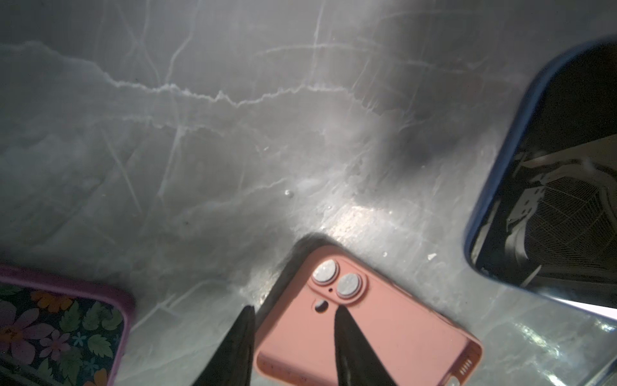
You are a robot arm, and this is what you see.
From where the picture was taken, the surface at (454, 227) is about 5.1 inches away.
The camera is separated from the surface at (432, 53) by 4.1 inches.
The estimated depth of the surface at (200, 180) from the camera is 3.7 inches.
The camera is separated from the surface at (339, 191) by 4.3 inches.
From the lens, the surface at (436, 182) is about 4.7 inches away.
